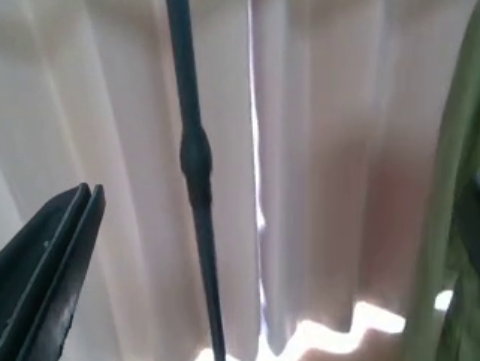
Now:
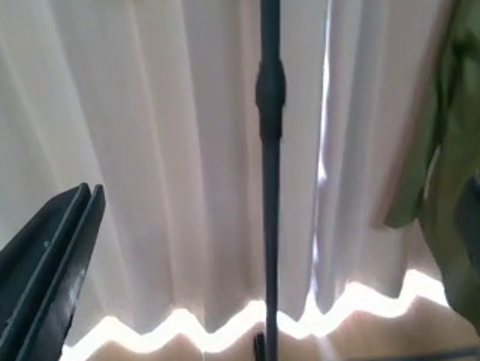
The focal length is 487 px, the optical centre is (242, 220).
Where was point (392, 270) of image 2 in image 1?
[341, 304]
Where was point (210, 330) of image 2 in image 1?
out of view
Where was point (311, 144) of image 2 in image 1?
[246, 194]
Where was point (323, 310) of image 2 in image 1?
[276, 352]
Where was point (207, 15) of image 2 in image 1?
[129, 75]
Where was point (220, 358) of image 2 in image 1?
out of view
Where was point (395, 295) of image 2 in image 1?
[346, 330]
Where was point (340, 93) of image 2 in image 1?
[271, 143]
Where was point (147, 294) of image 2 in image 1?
[92, 359]
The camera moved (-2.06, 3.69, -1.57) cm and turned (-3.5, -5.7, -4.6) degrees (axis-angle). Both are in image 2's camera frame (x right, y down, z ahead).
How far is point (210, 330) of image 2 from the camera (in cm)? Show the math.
Match in image 1: out of view, so can't triangulate
Depth ≈ 117.6 cm
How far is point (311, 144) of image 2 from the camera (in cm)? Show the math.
Match in image 1: (246, 194)
Lens distortion: small
Without the rotation = (246, 194) rotated by (3.5, 5.7, 4.6) degrees = (298, 166)
Shift in y = 166 − 144 = 22 px
Pixels from centre = 166 − 220 = -54 px
Depth = (focal length × move down − pixels from centre × move ahead) / shift = (487 × 3.69 − (-54) × (-1.57)) / 22 = (1797.03 − 84.78) / 22 = 1712.25 / 22 = 77.8 cm
